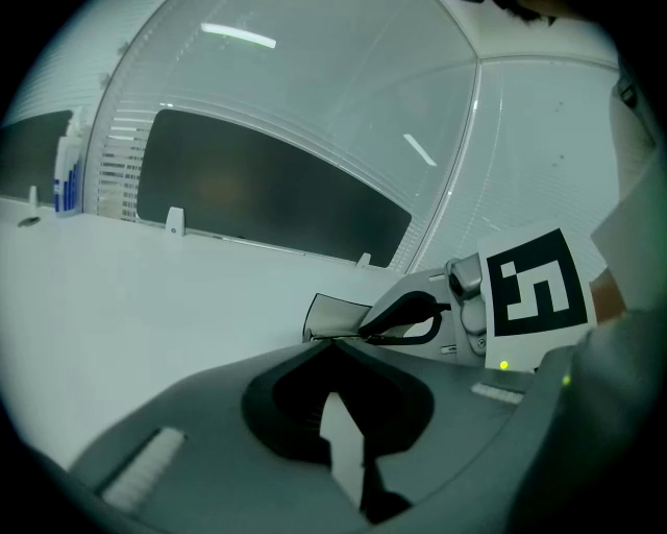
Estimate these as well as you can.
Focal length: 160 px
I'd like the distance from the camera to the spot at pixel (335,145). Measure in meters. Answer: Approximately 0.345 meters
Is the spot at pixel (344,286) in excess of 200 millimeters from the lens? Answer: Yep
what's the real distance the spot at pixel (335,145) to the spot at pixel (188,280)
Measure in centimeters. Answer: Approximately 42.2 centimeters
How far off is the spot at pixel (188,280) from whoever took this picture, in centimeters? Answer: Approximately 17.8 centimeters
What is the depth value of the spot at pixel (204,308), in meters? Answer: Approximately 0.156 meters
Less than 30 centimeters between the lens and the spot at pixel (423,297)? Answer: Yep
